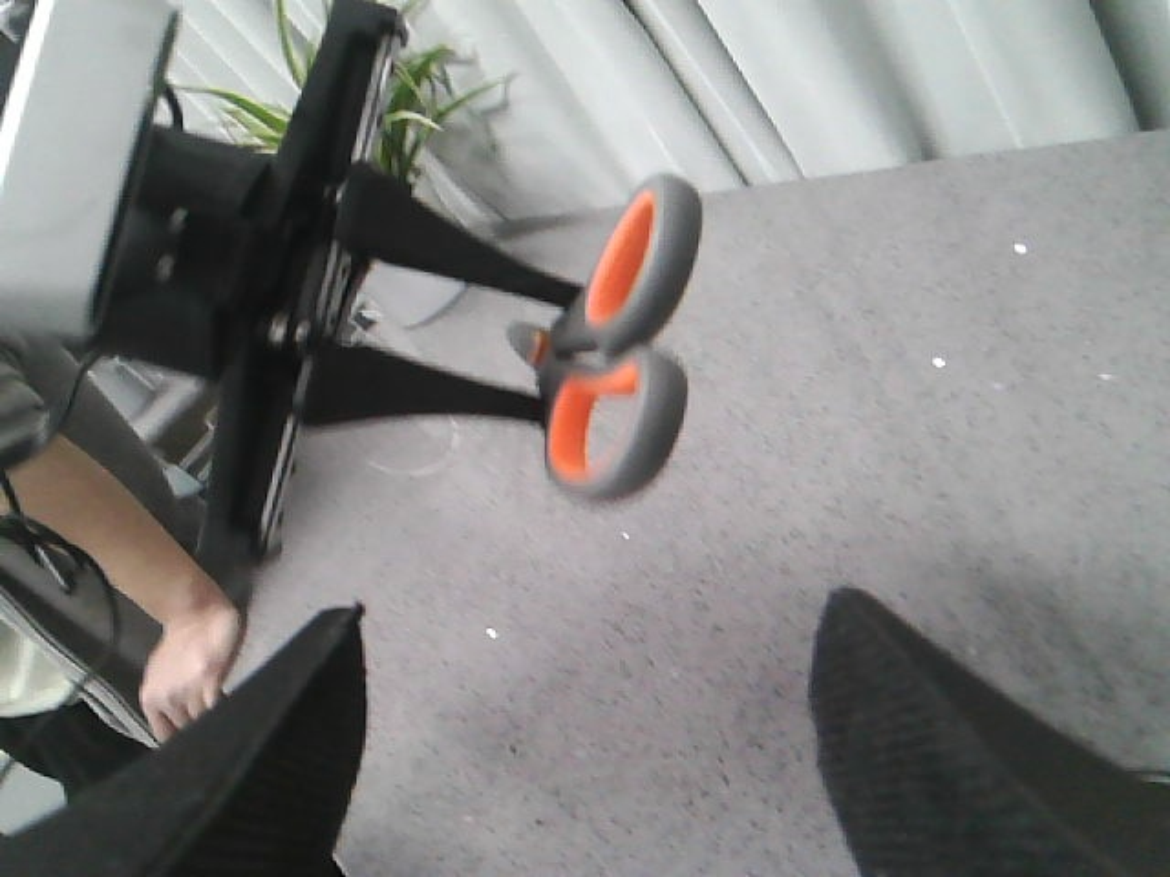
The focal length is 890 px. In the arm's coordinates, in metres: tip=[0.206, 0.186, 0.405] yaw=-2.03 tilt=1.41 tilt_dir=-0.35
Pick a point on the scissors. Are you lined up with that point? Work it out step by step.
Scissors: pixel (595, 355)
Where the gripper would land if lowered straight down: below the picture
Offset right in the picture ≈ -0.013 m
Offset up in the picture ≈ 0.136 m
Picture right, in the arm's axes = (cos(yaw), sin(yaw)) = (cos(-2.03), sin(-2.03)) = (-0.443, -0.896)
Picture up, in the arm's axes = (-sin(yaw), cos(yaw)) = (0.896, -0.443)
Move = offset right × picture right + offset up × picture up = -0.013 × (-0.443, -0.896) + 0.136 × (0.896, -0.443) = (0.128, -0.049) m
New position = tip + move = (0.206, 0.186) + (0.128, -0.049) = (0.334, 0.137) m
Distance to move = √(0.128² + (-0.049)²) = 0.137 m
Lined up (within 0.02 m)? 0.137 ≥ 0.02, so no
